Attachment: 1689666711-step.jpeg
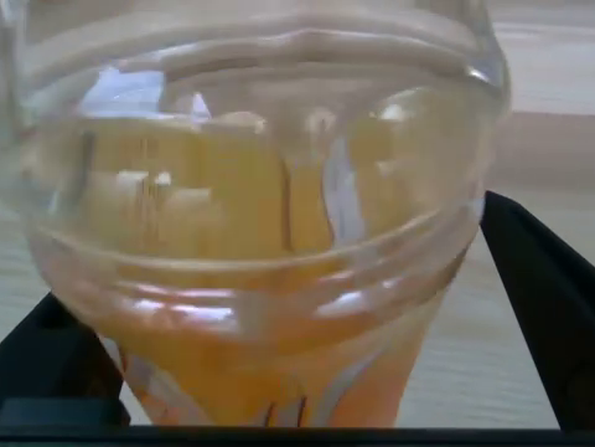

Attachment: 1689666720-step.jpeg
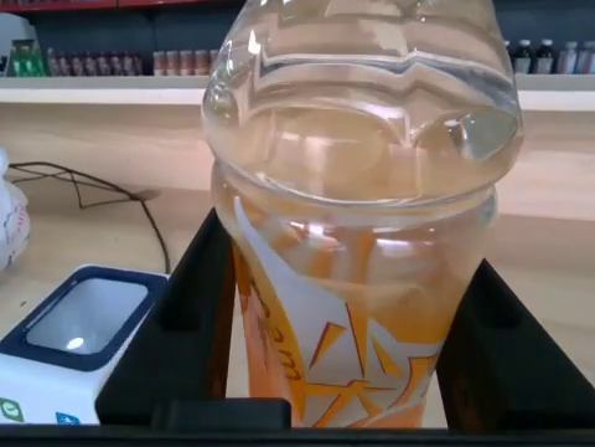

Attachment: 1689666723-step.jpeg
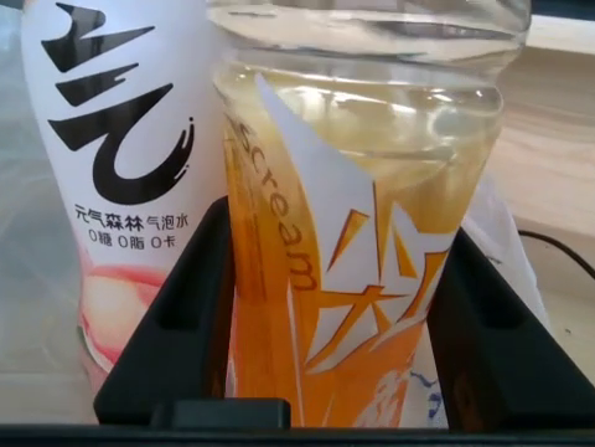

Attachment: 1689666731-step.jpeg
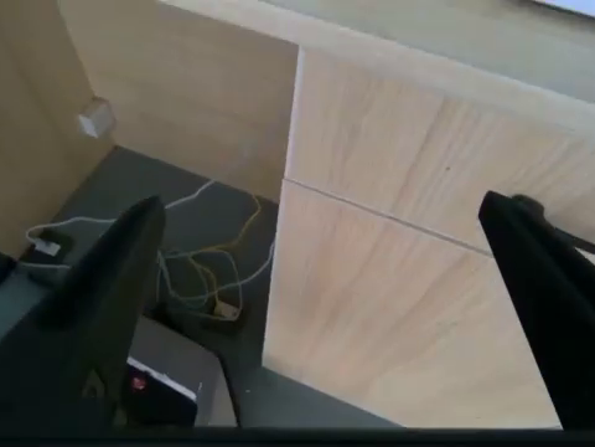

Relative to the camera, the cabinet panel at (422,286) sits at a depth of 44.6 cm.
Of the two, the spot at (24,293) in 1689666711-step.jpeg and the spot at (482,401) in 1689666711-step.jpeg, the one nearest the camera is the spot at (482,401) in 1689666711-step.jpeg.
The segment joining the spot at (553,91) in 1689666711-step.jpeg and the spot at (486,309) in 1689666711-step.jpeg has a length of 25.8 cm.
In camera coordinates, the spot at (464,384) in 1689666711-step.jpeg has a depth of 19.2 cm.
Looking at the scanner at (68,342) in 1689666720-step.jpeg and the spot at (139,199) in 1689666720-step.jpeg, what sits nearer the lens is the scanner at (68,342) in 1689666720-step.jpeg.
